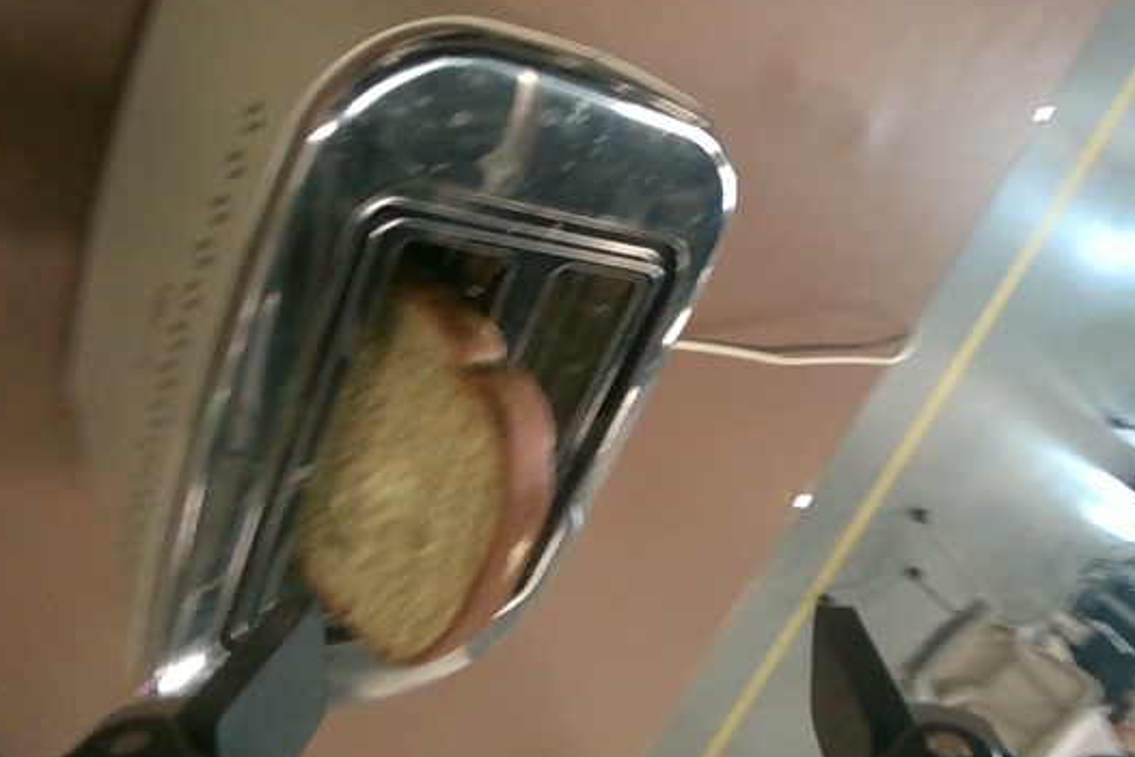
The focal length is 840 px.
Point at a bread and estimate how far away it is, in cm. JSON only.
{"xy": [428, 494], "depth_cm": 23.1}
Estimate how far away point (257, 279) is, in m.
0.205
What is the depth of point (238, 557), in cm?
24.1
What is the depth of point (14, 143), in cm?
30.9
